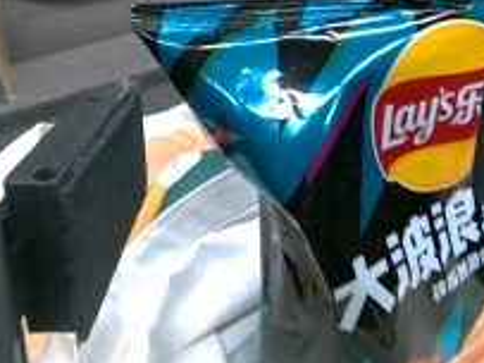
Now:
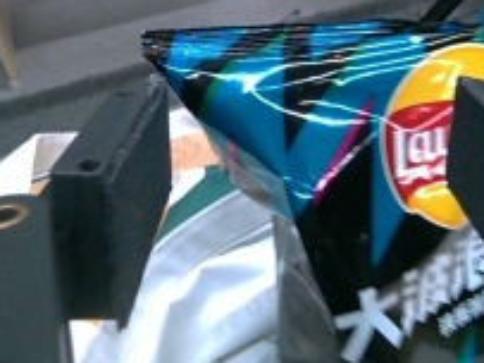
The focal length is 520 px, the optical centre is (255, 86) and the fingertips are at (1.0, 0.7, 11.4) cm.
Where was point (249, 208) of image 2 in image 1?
[243, 186]
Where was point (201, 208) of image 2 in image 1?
[198, 185]
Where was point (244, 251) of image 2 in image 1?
[240, 228]
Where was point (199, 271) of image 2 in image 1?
[196, 245]
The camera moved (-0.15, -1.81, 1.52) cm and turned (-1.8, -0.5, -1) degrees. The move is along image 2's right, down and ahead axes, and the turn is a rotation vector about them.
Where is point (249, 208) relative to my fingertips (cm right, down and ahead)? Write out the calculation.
Same point in image 1: (243, 186)
Lens distortion: small
Corrected for the turn = (243, 186) rotated by (1.8, 0.5, 1) degrees = (246, 169)
Parallax in y = 169 - 208 = -39 px
Pixels from centre = 169 - 86 = 83 px
Depth = (focal length * move down - pixels from centre * move ahead) / parallax = (520 * (-1.81) - 83 * 1.52) / (-39) = (-941.2 - 126.16) / (-39) = -1067.36 / (-39) = 27.4 cm
Right of the camera = (x - centre x) * depth / focal length = (249 - 255) * 27.4 / 520 = -0.3 cm
Down from the camera = (y - centre y) * depth / focal length = (208 - 86) * 27.4 / 520 = 6.4 cm
Offset = (right, down, depth) - fingertips = (-0.3, 6.4, 27.4) - (1.0, 0.7, 11.4) = (-1.3, 5.7, 16.0) cm
Between the fingers? no
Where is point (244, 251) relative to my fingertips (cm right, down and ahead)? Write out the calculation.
Same point in image 1: (240, 228)
Lens distortion: small
Corrected for the turn = (240, 228) rotated by (1.8, 0.5, 1) degrees = (242, 210)
Parallax in y = 210 - 251 = -41 px
Pixels from centre = 210 - 86 = 124 px
Depth = (focal length * move down - pixels from centre * move ahead) / parallax = (520 * (-1.81) - 124 * 1.52) / (-41) = (-941.2 - 188.48) / (-41) = -1129.68 / (-41) = 27.6 cm
Right of the camera = (x - centre x) * depth / focal length = (244 - 255) * 27.6 / 520 = -0.6 cm
Down from the camera = (y - centre y) * depth / focal length = (251 - 86) * 27.6 / 520 = 8.8 cm
Offset = (right, down, depth) - fingertips = (-0.6, 8.8, 27.6) - (1.0, 0.7, 11.4) = (-1.6, 8.1, 16.2) cm
Between the fingers? no
